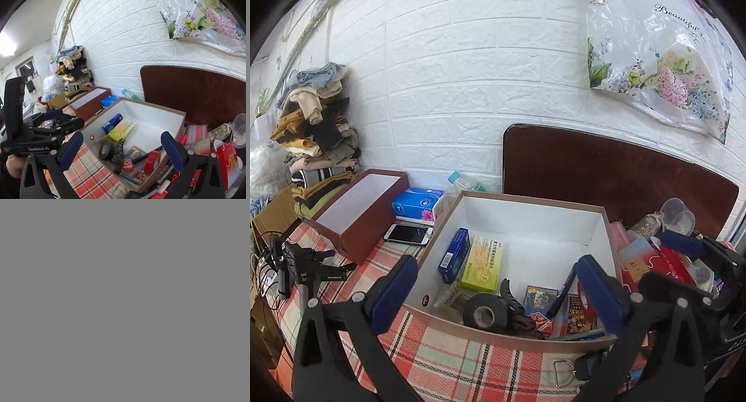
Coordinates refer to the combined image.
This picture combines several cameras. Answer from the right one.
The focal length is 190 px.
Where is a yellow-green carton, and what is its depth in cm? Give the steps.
Position in the image: (484, 263)
Edge pixels: (465, 260), (500, 268)
Size in pixels = sqrt((500 - 465)^2 + (268 - 260)^2) = 36 px
True size: about 6.8 cm
Depth = focal length * true size / size in pixels = 190 * 6.8 / 36 = 35.9 cm
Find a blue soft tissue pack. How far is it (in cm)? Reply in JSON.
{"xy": [418, 202], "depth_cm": 46.0}
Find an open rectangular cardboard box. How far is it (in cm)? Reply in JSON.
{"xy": [604, 236], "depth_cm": 30.8}
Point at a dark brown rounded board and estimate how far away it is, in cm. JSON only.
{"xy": [606, 173], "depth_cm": 37.5}
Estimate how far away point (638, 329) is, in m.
0.044
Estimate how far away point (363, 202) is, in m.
0.506
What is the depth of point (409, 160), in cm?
48.9
